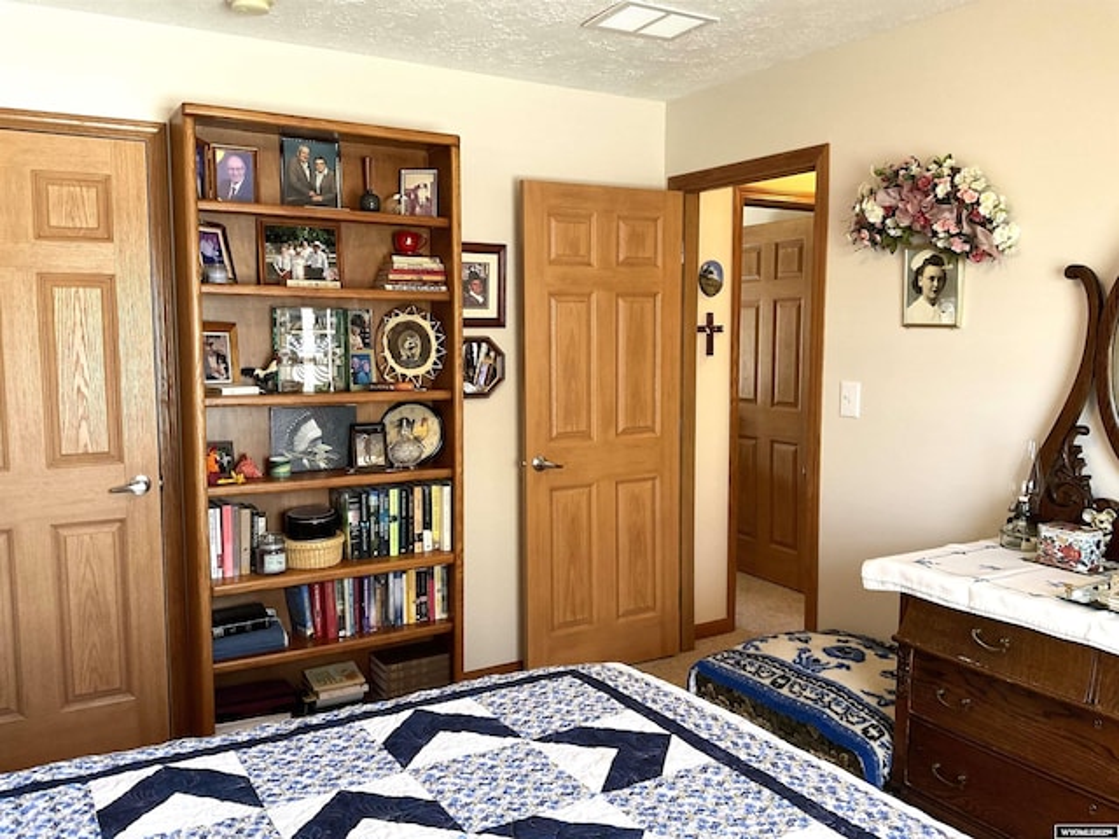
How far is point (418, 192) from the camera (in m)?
3.469
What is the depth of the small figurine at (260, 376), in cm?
329.5
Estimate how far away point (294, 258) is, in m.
3.309
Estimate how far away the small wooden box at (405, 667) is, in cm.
351.0
